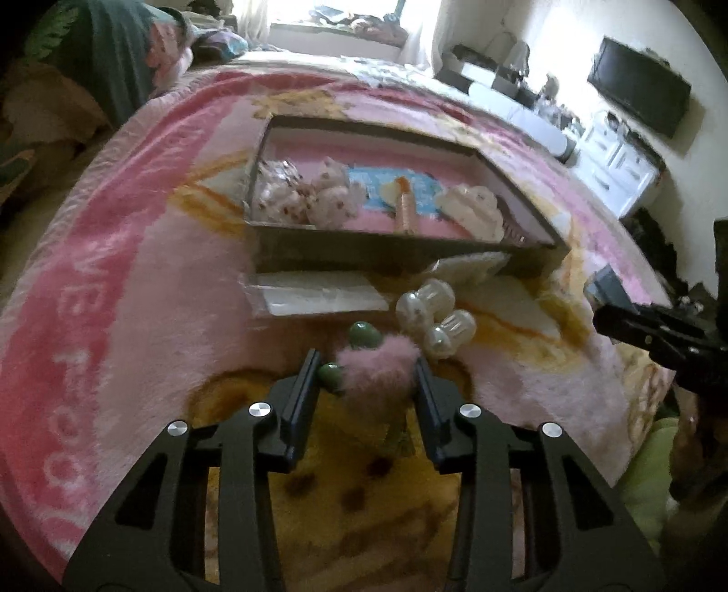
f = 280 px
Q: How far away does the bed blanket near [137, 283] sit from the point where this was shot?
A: 14.2 centimeters
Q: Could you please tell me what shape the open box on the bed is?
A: Rectangular
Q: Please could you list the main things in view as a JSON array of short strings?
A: ["gripper jaws", "fluffy pink item", "pearl-like beads", "clear plastic packaging", "open box", "patterned blanket", "wall-mounted screen", "white drawers", "window"]
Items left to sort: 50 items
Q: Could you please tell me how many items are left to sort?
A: 50 items
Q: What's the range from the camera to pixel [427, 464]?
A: 11.7 centimeters
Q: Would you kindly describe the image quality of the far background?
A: The far background looks soft and lacking in fine detail, with bright light coming from the window.
